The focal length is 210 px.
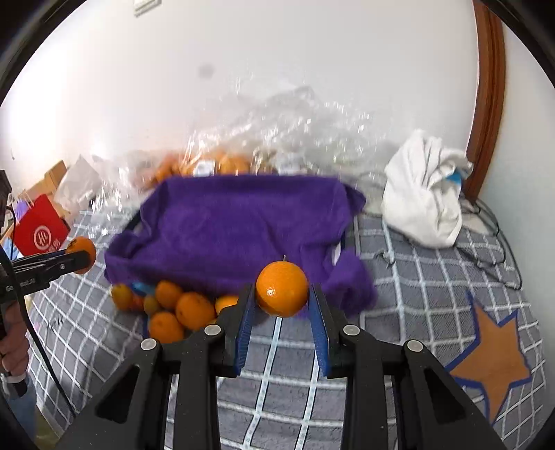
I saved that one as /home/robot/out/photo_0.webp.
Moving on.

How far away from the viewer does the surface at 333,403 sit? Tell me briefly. It's about 13.9 cm away.
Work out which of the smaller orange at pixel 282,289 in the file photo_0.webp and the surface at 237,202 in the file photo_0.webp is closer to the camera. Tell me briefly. Looks like the smaller orange at pixel 282,289 in the file photo_0.webp.
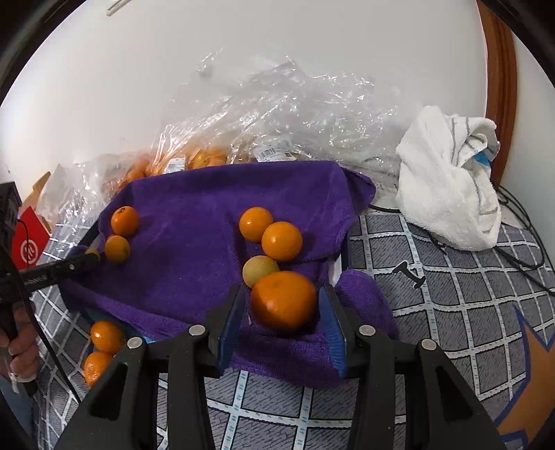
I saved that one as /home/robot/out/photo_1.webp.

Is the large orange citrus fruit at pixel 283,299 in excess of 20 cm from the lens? No
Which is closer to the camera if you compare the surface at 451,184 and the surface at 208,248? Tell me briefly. I'd say the surface at 451,184.
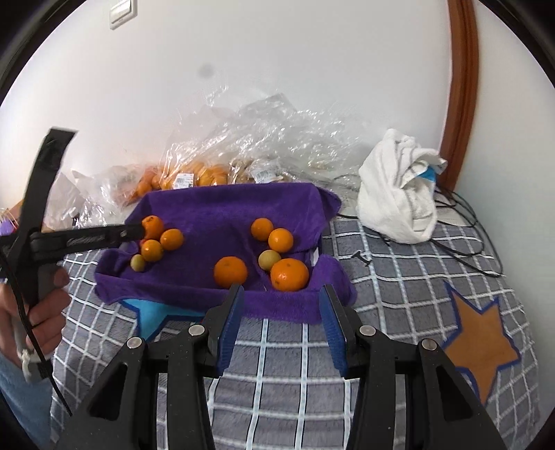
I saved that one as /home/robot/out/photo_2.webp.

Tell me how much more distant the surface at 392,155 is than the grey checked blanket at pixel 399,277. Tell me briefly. My estimate is 4.4 cm.
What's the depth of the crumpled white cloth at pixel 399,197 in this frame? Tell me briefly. I'd say 25.6 cm.
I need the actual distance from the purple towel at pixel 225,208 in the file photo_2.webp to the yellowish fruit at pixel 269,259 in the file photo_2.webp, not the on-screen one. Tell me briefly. That's roughly 15.6 cm.
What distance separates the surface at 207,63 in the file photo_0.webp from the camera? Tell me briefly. 33.7 cm, roughly.
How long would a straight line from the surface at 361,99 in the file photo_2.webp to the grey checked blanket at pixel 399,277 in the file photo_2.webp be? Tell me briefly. Around 38.1 cm.
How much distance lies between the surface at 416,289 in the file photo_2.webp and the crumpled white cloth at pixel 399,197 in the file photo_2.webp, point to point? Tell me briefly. That's roughly 12.4 cm.
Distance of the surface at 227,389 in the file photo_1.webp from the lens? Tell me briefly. The surface at 227,389 in the file photo_1.webp sits about 11.1 cm away.
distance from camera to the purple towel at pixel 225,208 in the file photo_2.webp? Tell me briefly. I'd estimate 36.2 cm.
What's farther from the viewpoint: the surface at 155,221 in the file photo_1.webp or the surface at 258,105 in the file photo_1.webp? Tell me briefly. The surface at 258,105 in the file photo_1.webp is more distant.
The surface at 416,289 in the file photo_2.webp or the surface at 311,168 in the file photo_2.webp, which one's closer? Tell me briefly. It's the surface at 416,289 in the file photo_2.webp.
